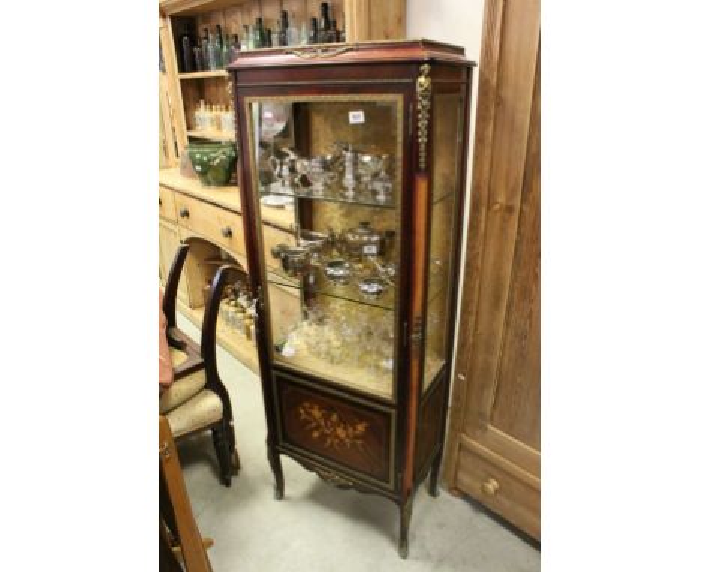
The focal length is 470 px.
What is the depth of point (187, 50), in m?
2.693
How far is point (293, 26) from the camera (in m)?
2.003
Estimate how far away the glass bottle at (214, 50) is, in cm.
252.7
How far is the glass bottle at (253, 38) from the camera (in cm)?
223.6
